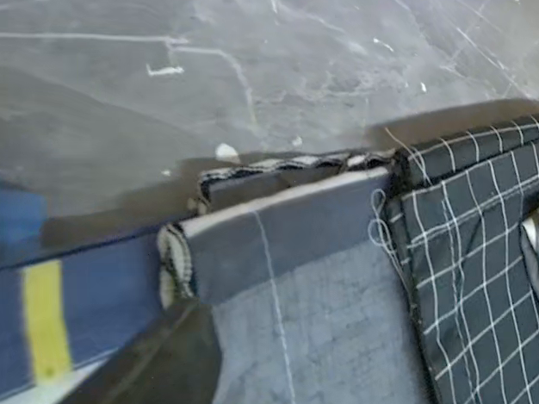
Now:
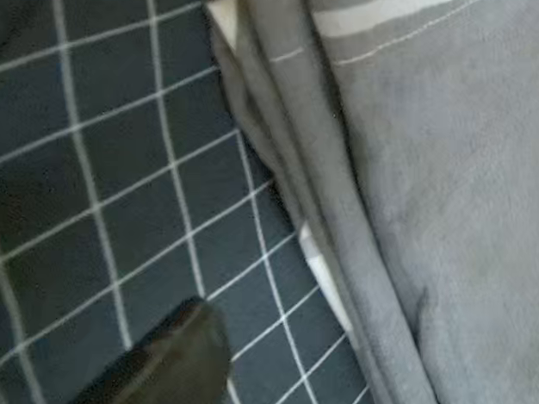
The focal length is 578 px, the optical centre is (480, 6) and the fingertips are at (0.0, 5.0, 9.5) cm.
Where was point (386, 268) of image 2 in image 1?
out of view
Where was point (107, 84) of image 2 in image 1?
[493, 263]
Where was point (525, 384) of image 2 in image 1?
out of view
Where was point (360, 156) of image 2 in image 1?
out of view
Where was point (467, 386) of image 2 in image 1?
out of view
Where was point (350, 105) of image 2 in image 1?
out of view
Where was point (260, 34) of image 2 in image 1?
out of view
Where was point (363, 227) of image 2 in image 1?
out of view
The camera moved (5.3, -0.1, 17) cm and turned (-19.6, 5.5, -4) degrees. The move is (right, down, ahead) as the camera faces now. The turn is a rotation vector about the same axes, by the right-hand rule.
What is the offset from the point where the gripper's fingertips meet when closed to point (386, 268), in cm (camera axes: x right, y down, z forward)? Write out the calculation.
In image 1: out of view, so can't triangulate
Estimated depth ≈ 16.0 cm
Right of the camera ≈ -2.6 cm
Down from the camera ≈ 6.8 cm
From the fingertips = (right, down, depth) − fingertips = (-2.6, 6.8, 16.0) − (0.0, 5.0, 9.5) = (-2.6, 1.8, 6.5) cm
If I closed now, would that point be between the fingertips? no
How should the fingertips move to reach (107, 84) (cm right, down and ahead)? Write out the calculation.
In image 1: (493, 263)
Lens distortion: small
With the camera's turn undone = (493, 263) rotated by (19.6, -5.5, 4) degrees = (428, 49)
Parallax in x = 428 − 107 = 321 px
Pixels from centre = 428 − 480 = -52 px
Depth = (focal length × move right − pixels from centre × move ahead) ÷ parallax = (578 × 5.3 − (-52) × 17) ÷ 321 = (3063.4 − (-884)) ÷ 321 = 3947.4 ÷ 321 = 12.3 cm
Right of the camera = (x − centre x) × depth ÷ focal length = (107 − 480) × 12.3 ÷ 578 = -7.9 cm
Down from the camera = (y − centre y) × depth ÷ focal length = (84 − 6) × 12.3 ÷ 578 = 1.7 cm
From the fingertips = (right, down, depth) − fingertips = (-7.9, 1.7, 12.3) − (0.0, 5.0, 9.5) = (-7.9, -3.3, 2.8) cm
If I closed now, would that point be between the fingertips? no
